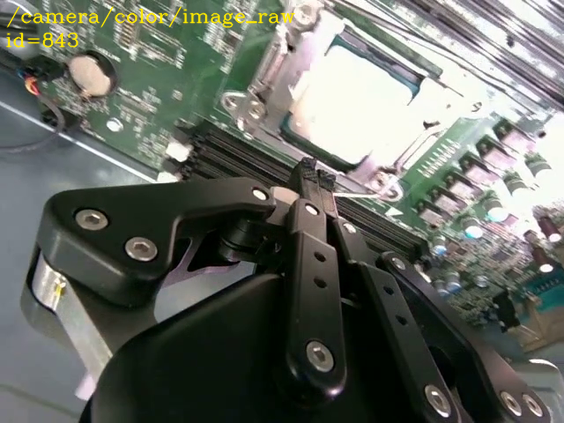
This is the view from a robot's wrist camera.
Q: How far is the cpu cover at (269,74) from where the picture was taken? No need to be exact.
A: Approx. 15 centimetres
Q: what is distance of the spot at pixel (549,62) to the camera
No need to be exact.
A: Approx. 13 centimetres
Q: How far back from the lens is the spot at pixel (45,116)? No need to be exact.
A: Approx. 18 centimetres
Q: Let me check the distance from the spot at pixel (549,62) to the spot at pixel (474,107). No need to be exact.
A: Approx. 3 centimetres
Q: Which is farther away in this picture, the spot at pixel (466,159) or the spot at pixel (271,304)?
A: The spot at pixel (466,159)
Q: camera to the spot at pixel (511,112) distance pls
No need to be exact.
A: Approx. 15 centimetres
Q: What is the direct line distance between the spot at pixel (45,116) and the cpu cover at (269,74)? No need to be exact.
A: Approx. 13 centimetres
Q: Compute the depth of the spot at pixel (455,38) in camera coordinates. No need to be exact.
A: Approx. 13 centimetres
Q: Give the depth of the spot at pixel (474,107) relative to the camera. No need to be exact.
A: Approx. 15 centimetres
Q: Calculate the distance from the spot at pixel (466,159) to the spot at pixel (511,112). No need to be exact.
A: Approx. 3 centimetres
